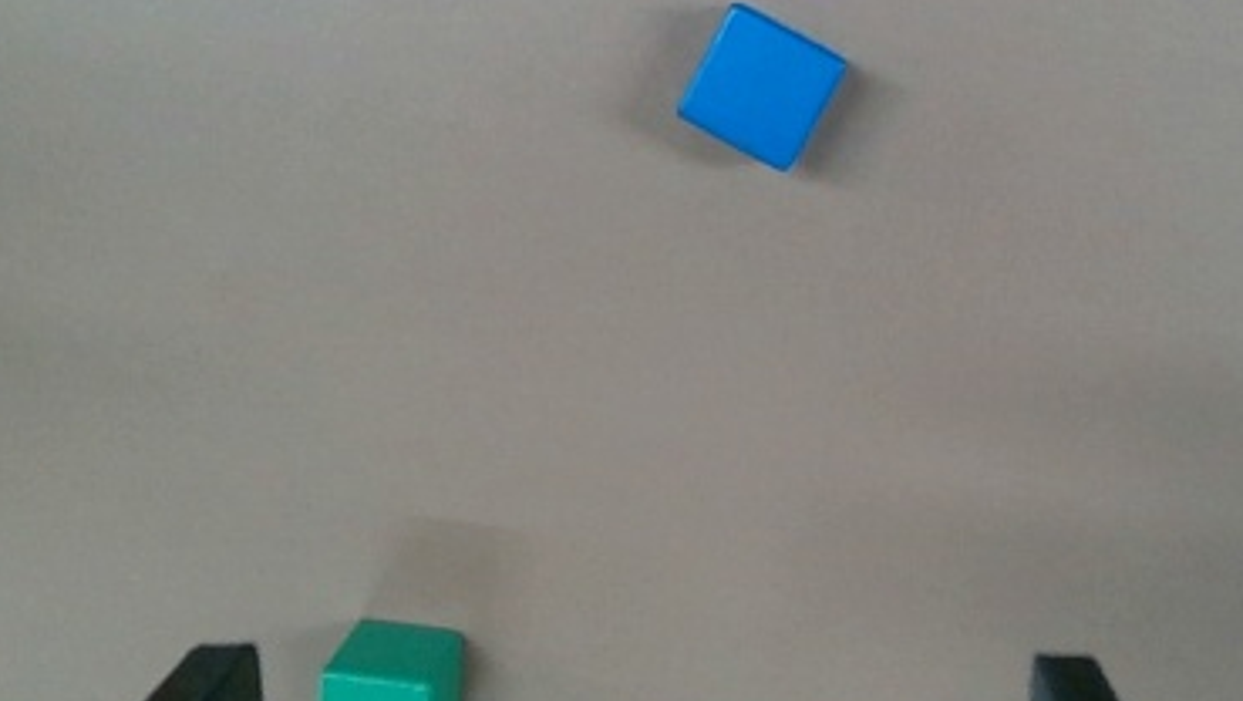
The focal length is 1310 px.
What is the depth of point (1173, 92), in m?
0.545
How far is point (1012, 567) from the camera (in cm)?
58.1
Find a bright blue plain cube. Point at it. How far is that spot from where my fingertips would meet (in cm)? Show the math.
Where the fingertips would meet: at (660, 685), depth ≈ 16.4 cm
Bright blue plain cube: at (762, 85), depth ≈ 50.6 cm
Forward = object depth − fingertip depth = 50.6 − 16.4 = 34.2 cm
Right of the fingertips ≈ 1.7 cm
Down from the fingertips ≈ -10.8 cm
Distance = √(forward² + right² + down²) = √(34.2² + 1.7² + (-10.8)²) = 35.9 cm
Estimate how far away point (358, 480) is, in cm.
58.9
